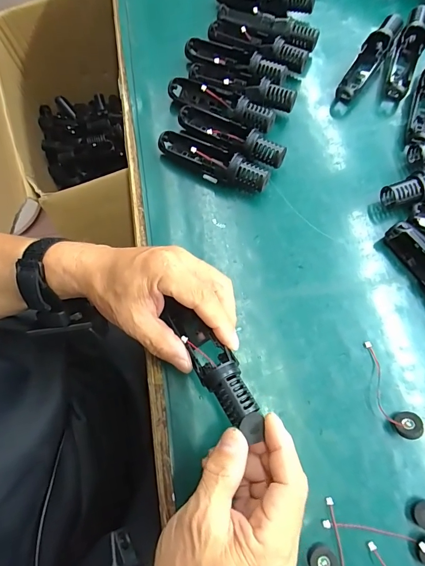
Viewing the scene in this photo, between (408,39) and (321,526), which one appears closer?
(321,526)

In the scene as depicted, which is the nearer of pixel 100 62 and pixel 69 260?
pixel 69 260

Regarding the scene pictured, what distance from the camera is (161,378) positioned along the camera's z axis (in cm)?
31.5

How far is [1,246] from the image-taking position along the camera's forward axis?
1.026 ft

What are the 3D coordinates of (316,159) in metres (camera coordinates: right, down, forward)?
(0.114, -0.135, 0.384)

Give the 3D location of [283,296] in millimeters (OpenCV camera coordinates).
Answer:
(67, 13, 334)

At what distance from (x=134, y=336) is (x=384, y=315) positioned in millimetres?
229

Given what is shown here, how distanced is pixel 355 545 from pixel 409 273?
0.238m

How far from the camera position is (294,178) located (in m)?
0.376

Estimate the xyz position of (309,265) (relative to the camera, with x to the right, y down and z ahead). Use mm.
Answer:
(95, -18, 346)

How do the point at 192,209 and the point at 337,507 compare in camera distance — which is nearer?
the point at 337,507

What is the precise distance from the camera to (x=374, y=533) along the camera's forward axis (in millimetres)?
274

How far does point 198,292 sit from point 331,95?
312 millimetres

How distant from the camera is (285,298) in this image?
334 mm

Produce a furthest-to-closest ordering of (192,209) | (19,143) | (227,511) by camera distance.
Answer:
(19,143)
(192,209)
(227,511)

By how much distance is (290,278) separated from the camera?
341mm

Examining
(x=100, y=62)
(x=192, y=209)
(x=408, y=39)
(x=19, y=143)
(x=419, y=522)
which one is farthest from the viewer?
(x=19, y=143)

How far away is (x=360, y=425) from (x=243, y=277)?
166 mm

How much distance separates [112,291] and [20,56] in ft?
2.363

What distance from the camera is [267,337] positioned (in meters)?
0.325

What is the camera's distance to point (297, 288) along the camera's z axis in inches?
13.29

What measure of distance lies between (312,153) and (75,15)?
59.3cm

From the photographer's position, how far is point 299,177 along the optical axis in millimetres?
376
